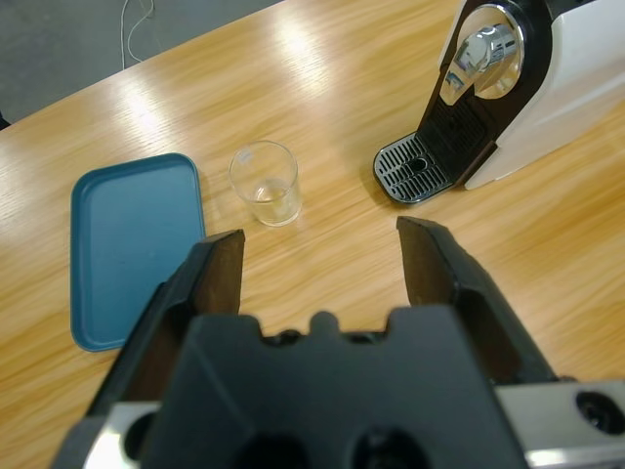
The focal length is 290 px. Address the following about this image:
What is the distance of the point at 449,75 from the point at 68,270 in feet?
1.574

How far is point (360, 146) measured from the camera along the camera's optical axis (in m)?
0.395

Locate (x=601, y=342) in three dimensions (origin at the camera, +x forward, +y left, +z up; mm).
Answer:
(319, -318, -100)

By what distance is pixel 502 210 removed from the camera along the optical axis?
1.190 ft

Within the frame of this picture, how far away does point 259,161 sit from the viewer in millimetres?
353

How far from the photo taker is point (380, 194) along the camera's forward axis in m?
0.376

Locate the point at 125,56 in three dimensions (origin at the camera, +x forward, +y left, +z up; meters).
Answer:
(1.448, 0.983, 1.000)

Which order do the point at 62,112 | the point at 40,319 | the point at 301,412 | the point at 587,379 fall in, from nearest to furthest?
the point at 301,412 → the point at 587,379 → the point at 40,319 → the point at 62,112

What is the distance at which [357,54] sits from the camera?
0.432m

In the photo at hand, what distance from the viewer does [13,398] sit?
0.334m

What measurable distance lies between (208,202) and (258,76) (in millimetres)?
209

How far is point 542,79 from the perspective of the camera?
0.623ft

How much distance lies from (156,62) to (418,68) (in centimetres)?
40.0

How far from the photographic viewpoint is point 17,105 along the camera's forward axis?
4.655 feet

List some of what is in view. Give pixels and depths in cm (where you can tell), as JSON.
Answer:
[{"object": "tray", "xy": [138, 245], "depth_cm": 37.6}, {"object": "drip grate", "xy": [415, 169], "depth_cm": 35.8}, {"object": "glass", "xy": [265, 182]}]

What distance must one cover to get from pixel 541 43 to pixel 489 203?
214 mm

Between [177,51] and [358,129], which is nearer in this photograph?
[358,129]

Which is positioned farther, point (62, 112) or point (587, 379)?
point (62, 112)
